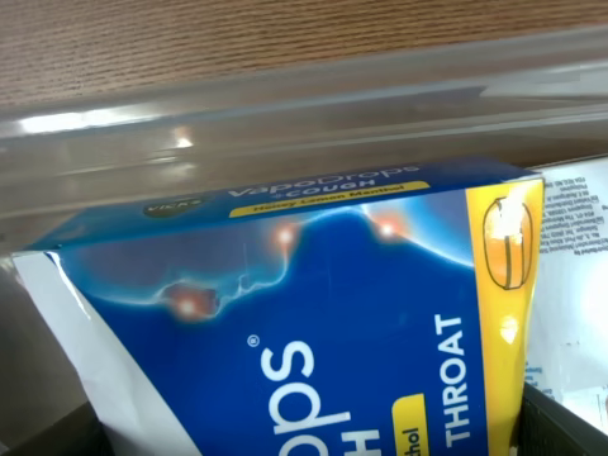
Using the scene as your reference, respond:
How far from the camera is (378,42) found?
0.493ft

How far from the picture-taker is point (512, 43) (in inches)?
5.58

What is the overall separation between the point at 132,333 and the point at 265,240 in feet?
0.082

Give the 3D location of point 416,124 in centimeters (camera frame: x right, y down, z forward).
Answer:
(4.2, -3.8, 14.9)

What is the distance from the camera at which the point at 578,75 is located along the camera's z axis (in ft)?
0.453

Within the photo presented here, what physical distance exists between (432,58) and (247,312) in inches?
4.95

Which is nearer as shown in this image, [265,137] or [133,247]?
[133,247]

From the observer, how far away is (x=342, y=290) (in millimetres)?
61

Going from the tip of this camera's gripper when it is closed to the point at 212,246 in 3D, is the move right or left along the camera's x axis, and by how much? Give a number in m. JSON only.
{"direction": "left", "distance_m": 0.020}

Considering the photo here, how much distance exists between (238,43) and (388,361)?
5.45 inches

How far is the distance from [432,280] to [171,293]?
3.9 cm

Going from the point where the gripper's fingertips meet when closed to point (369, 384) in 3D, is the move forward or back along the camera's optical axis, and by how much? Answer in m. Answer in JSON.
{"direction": "back", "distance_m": 0.031}

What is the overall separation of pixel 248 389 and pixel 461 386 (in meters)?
0.034

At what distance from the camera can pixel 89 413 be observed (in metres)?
0.068

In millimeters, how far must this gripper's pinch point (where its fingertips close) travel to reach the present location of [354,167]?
82

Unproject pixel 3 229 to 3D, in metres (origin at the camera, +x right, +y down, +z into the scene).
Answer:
(-0.127, 0.001, 0.182)

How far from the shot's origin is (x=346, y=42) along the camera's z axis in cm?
15.2

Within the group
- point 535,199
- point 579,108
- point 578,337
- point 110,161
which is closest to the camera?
point 535,199

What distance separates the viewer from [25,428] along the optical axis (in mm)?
186

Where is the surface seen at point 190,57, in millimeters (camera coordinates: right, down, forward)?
(-44, -67, 164)

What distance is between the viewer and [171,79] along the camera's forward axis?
166 mm

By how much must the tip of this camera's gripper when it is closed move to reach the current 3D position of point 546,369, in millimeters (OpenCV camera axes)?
(56, 2, 7)

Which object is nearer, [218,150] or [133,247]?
[133,247]

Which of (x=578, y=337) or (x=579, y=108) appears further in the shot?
(x=579, y=108)

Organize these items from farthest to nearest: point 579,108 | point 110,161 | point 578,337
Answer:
point 110,161, point 579,108, point 578,337

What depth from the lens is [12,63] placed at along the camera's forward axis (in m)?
0.178

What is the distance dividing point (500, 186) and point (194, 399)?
0.186 ft
